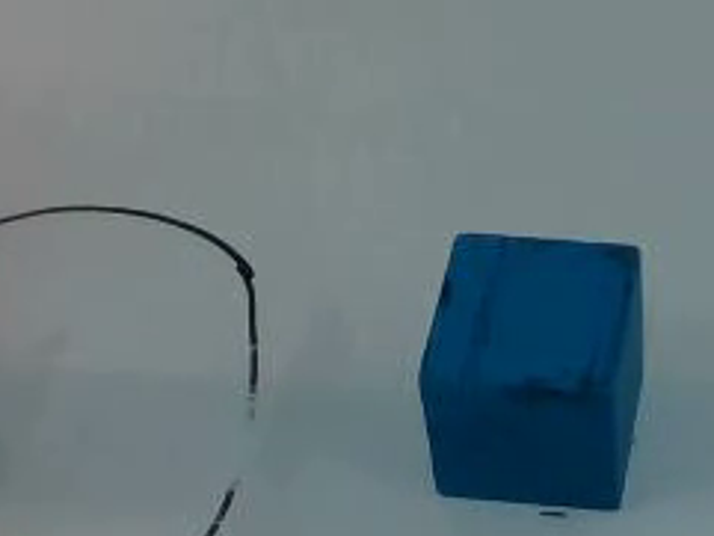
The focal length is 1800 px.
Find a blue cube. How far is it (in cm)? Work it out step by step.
Pixel: (537, 350)
Endpoints: (521, 500), (541, 241)
Span in the image = sqrt((541 - 521)^2 + (500 - 241)^2) = 260 px
Physical span: about 6.6 cm
Depth = focal length * physical span / span in the image = 1800 * 6.6 / 260 = 45.7 cm
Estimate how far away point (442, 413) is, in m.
0.44
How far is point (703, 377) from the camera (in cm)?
49.0
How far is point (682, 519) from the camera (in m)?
0.46
